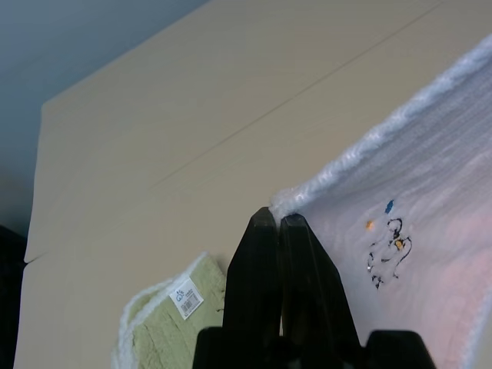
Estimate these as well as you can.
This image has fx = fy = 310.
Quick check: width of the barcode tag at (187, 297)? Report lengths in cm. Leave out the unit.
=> 2.4
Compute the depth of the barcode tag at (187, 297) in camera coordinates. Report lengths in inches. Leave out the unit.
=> 11.0
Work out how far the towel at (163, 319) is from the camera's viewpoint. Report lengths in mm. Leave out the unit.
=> 275
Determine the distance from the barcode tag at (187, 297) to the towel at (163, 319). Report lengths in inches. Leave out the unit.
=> 1.1
